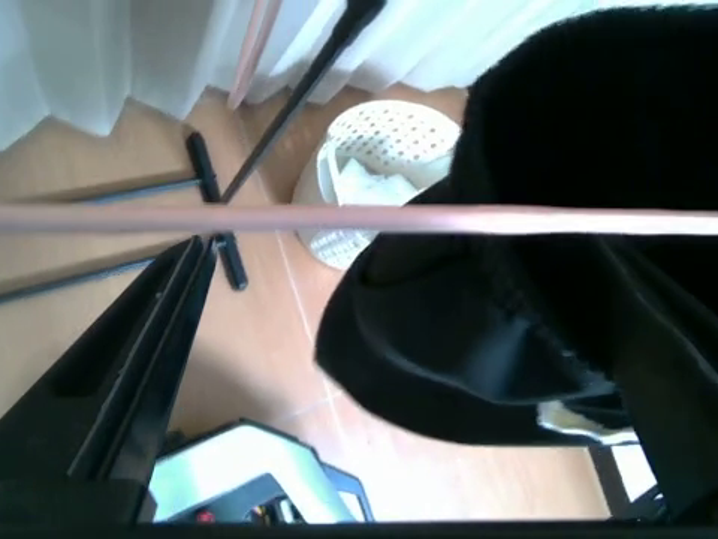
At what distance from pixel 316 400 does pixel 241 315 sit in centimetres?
28.0

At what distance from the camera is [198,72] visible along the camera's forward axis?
3.156ft

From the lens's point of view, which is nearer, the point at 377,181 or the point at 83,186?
the point at 83,186

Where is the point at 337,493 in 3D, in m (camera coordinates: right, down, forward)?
(-0.043, 0.439, 0.949)

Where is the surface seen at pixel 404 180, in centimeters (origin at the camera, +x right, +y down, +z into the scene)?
(13.2, -25.8, 141.4)

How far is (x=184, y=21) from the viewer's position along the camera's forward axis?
792mm

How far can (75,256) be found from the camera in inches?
39.92

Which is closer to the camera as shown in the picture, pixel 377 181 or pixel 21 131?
pixel 21 131

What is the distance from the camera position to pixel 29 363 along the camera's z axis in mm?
950

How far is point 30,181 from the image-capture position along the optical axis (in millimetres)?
999

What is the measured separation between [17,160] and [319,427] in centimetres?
88.8

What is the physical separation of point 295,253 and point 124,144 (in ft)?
1.549

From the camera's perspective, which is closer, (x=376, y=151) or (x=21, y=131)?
(x=21, y=131)

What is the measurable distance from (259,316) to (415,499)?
626 millimetres

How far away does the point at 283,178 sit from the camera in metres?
1.296

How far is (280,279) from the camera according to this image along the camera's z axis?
4.043 feet

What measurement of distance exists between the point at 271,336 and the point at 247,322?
6.8 cm

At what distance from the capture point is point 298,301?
1.240 meters

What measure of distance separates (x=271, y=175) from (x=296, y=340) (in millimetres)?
436

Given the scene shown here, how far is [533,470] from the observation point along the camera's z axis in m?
1.459

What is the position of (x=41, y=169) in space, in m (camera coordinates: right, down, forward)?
(-0.669, -0.210, 1.013)
